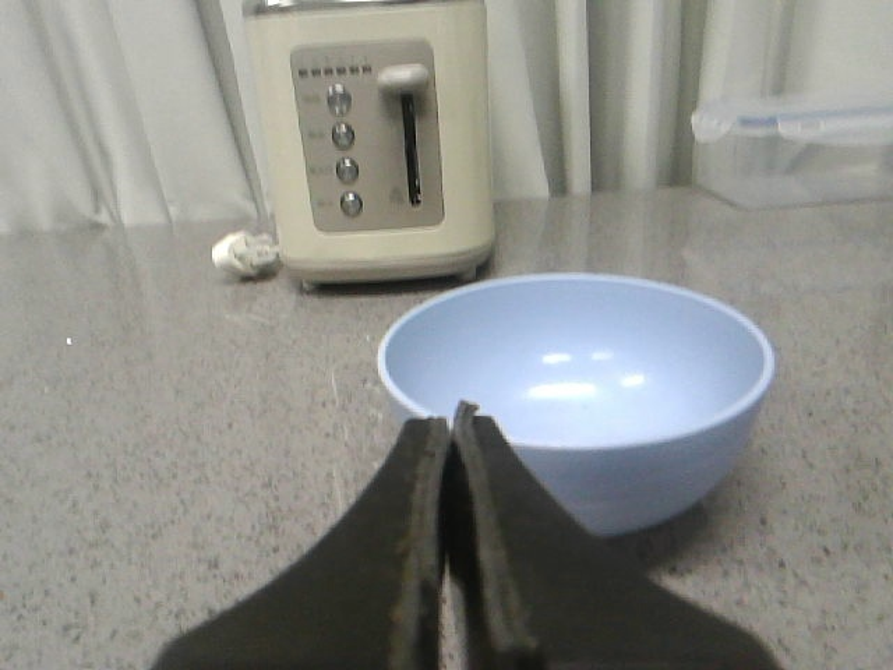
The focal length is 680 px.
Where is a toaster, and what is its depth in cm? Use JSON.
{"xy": [374, 134], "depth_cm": 41.0}
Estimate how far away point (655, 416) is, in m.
0.274
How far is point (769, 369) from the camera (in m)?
0.211
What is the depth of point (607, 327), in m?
0.297
